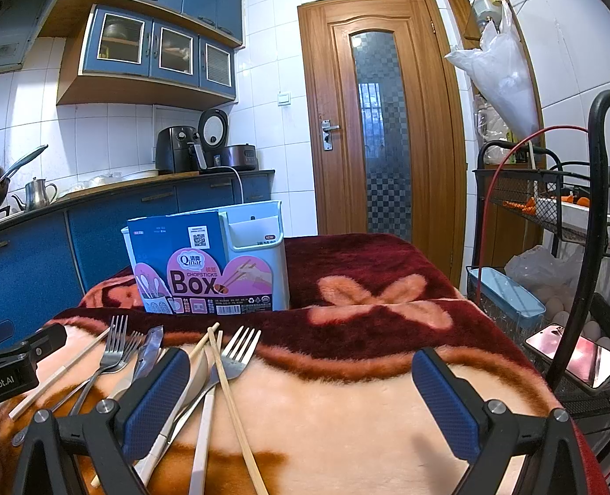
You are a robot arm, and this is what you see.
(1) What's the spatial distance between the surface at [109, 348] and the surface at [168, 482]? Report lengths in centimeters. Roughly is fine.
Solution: 17
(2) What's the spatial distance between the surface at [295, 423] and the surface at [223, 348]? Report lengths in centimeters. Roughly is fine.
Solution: 11
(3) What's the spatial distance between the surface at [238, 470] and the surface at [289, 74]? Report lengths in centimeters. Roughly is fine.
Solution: 178
